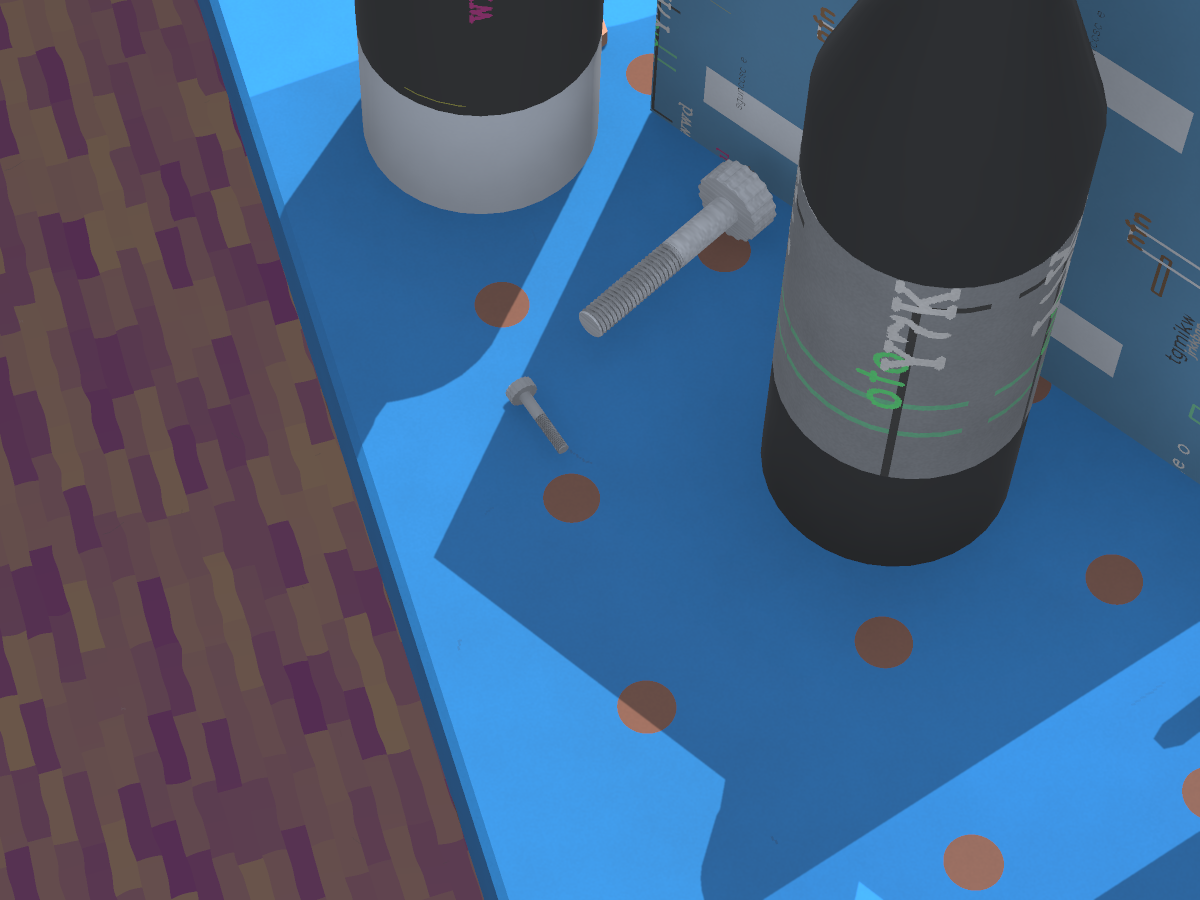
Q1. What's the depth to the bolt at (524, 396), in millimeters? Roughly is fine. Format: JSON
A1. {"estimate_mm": 745}

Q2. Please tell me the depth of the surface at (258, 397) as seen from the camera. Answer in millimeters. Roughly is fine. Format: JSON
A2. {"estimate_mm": 1650}

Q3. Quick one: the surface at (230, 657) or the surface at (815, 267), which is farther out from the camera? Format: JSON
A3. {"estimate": "surface at (230, 657)"}

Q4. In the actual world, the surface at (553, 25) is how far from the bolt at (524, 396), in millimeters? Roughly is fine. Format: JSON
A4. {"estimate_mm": 88}

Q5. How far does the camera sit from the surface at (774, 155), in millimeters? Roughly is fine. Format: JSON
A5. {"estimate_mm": 770}

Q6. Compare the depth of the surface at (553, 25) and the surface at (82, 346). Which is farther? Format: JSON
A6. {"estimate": "surface at (82, 346)"}

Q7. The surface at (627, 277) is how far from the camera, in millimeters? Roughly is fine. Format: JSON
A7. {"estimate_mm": 755}

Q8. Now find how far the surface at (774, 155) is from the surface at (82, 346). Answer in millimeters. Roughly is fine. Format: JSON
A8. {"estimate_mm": 950}

